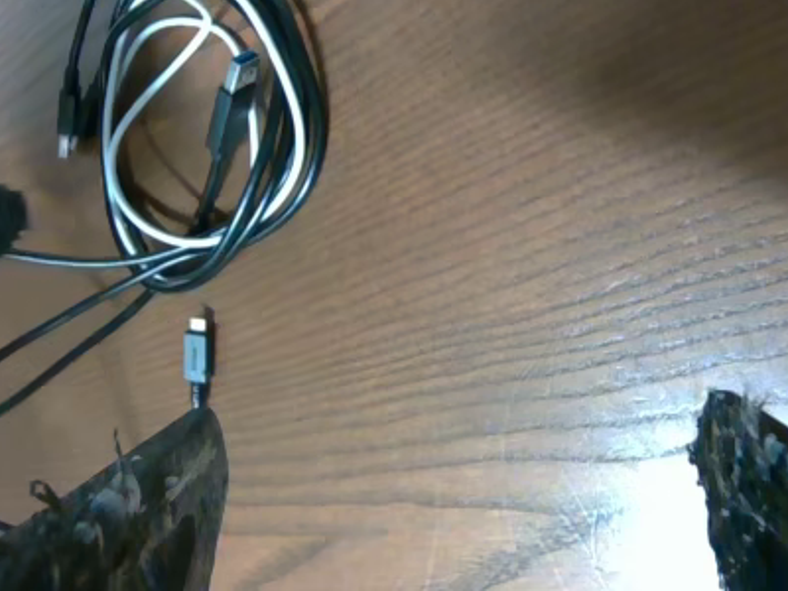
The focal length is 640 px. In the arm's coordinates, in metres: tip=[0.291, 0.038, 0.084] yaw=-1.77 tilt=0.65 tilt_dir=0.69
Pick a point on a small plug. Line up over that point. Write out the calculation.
Small plug: at (199, 355)
Spot straight below the gripper: (622, 350)
Error right in the image ≈ -0.173 m
Error up in the image ≈ -0.022 m
Image right, in the arm's axes = (cos(yaw), sin(yaw)) = (cos(-1.77), sin(-1.77)) = (-0.198, -0.980)
Image up, in the arm's axes = (-sin(yaw), cos(yaw)) = (0.980, -0.198)
Move = error right × image right + error up × image up = -0.173 × (-0.198, -0.980) + (-0.022) × (0.980, -0.198) = (0.013, 0.174) m
Target = tip + move = (0.291, 0.038) + (0.013, 0.174) = (0.304, 0.212) m
Distance to move = √(0.013² + 0.174²) = 0.174 m
Lined up already (within 0.02 m)? 0.174 ≥ 0.02, so no
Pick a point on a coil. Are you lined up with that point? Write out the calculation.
Coil: at (205, 99)
Spot straight below the gripper: (622, 350)
Error right in the image ≈ -0.168 m
Error up in the image ≈ 0.082 m
Image right, in the arm's axes = (cos(yaw), sin(yaw)) = (cos(-1.77), sin(-1.77)) = (-0.198, -0.980)
Image up, in the arm's axes = (-sin(yaw), cos(yaw)) = (0.980, -0.198)
Move = error right × image right + error up × image up = -0.168 × (-0.198, -0.980) + 0.082 × (0.980, -0.198) = (0.114, 0.148) m
Target = tip + move = (0.291, 0.038) + (0.114, 0.148) = (0.405, 0.186) m
Distance to move = √(0.114² + 0.148²) = 0.187 m
Lined up (within 0.02 m)? 0.187 ≥ 0.02, so no
